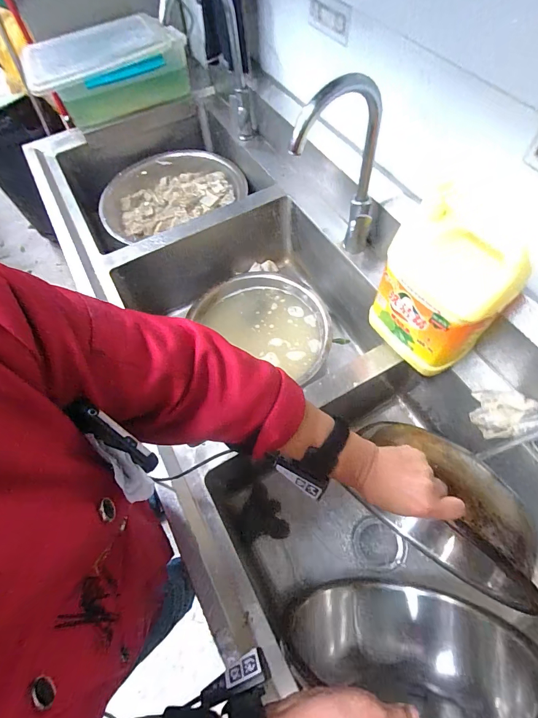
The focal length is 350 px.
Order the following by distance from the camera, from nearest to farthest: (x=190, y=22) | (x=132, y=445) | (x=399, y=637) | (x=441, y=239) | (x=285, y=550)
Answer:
1. (x=132, y=445)
2. (x=441, y=239)
3. (x=399, y=637)
4. (x=285, y=550)
5. (x=190, y=22)

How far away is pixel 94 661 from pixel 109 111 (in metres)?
1.351

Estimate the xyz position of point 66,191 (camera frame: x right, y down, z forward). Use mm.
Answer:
(-579, -478, 1014)

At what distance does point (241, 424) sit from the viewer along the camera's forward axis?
363mm

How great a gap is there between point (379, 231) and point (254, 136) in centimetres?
54.6

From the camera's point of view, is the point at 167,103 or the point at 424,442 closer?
the point at 424,442

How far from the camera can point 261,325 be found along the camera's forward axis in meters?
0.984

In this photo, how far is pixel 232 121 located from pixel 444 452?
1093mm

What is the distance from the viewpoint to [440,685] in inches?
21.62

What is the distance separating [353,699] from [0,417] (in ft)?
1.291

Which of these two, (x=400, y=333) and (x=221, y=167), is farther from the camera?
(x=221, y=167)

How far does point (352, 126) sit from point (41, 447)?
1.018 metres

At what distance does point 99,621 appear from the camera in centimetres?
25.6

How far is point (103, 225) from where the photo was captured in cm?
108.5

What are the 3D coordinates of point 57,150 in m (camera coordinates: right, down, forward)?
(-0.688, -0.676, 1.158)

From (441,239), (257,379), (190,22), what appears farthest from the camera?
(190,22)

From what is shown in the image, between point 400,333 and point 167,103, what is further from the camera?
point 167,103

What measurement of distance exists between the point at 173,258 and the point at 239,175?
42.3 cm

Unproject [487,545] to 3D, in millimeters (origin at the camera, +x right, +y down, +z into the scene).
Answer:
(245, 209, 391)

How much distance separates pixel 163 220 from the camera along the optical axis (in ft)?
3.694

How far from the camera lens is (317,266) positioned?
1.048 m

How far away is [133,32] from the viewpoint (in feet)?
3.415

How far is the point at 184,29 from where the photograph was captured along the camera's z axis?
1167 millimetres
